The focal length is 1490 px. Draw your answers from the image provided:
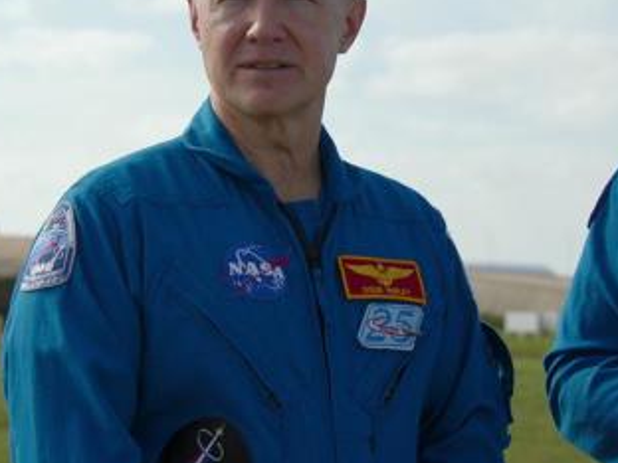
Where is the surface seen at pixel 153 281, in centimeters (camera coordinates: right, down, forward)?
(-28, 9, 270)

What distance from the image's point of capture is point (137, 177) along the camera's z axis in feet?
9.24

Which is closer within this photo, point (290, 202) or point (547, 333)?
point (290, 202)

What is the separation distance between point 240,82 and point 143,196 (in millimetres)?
294

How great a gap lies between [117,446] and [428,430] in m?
0.78

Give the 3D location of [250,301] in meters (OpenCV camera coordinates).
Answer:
(-0.11, 0.13, 2.74)

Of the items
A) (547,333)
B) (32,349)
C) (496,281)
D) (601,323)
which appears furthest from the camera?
(496,281)

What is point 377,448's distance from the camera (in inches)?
111

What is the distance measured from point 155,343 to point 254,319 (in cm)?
19

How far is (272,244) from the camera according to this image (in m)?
2.83

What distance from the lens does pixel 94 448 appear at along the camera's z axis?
2.53 metres

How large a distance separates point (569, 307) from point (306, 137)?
755mm

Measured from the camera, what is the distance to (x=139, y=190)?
2786 millimetres

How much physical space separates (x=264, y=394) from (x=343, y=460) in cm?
19

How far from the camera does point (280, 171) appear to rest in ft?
9.74

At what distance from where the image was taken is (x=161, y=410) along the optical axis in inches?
107

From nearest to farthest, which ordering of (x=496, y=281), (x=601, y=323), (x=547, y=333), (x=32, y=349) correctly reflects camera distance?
(x=32, y=349)
(x=601, y=323)
(x=547, y=333)
(x=496, y=281)

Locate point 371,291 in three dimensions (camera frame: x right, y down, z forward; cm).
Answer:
(12, 12, 288)

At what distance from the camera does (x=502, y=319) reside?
3503 cm

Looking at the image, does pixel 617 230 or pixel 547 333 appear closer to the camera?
pixel 617 230

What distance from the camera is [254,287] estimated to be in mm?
2750

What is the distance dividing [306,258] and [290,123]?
27 centimetres

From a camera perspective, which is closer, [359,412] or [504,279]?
[359,412]
